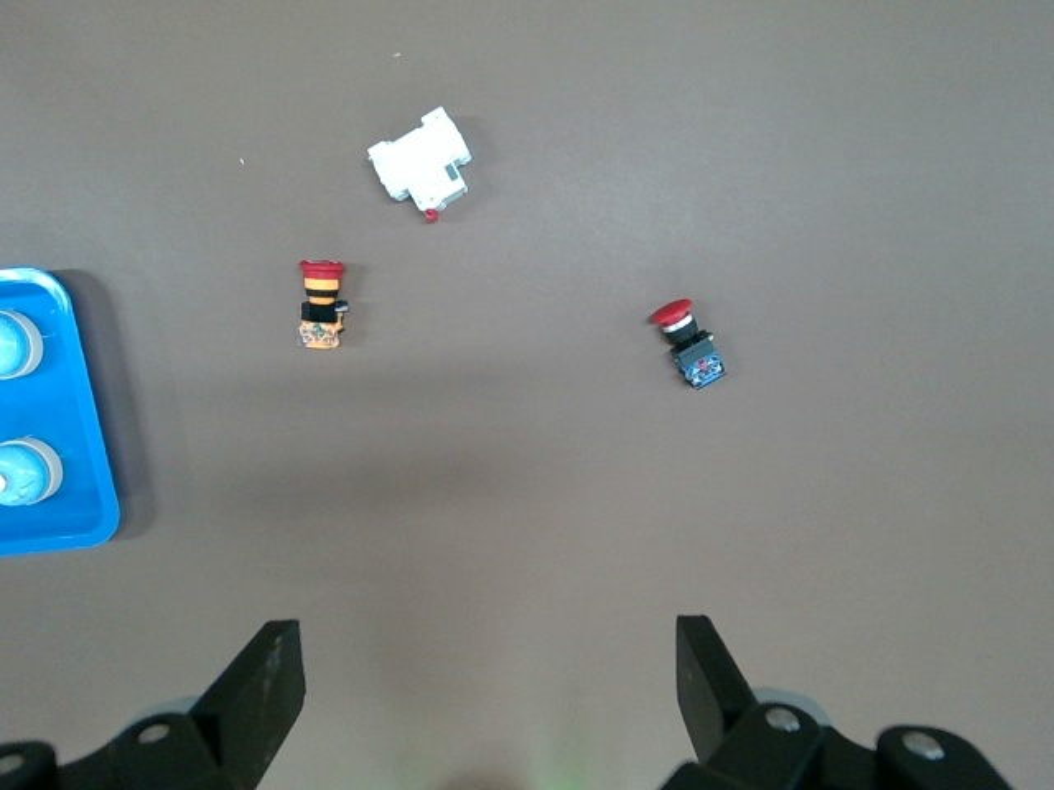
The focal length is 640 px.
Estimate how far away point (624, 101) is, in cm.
55.9
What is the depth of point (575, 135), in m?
0.564
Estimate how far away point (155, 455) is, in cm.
61.8
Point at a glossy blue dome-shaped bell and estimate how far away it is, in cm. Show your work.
Position in the image: (20, 336)
Endpoints: (21, 313), (21, 376)
Size in the image = 376 - 313 = 63 px
True size: about 5.7 cm
Depth = focal length * true size / size in the image = 640 * 5.7 / 63 = 57.9 cm
